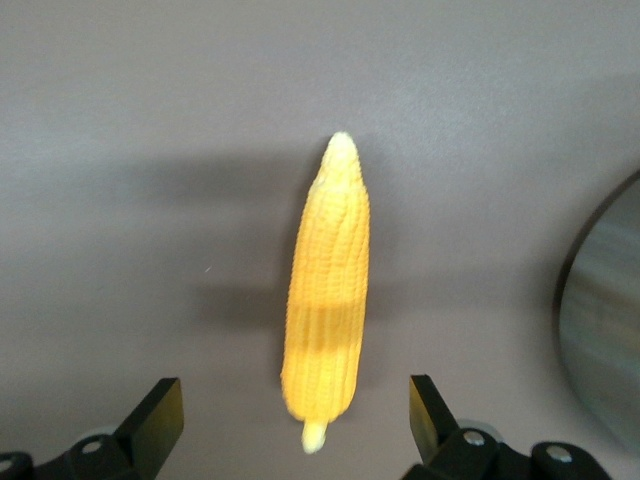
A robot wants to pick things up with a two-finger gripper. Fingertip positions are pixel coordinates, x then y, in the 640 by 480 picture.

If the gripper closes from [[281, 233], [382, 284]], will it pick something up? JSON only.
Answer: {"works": true}

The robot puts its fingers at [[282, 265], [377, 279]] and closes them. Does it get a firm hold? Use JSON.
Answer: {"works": true}

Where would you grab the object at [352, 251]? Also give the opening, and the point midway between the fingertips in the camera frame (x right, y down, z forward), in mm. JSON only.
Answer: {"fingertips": [[273, 291], [379, 302]], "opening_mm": 70, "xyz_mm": [3, 36, 254]}

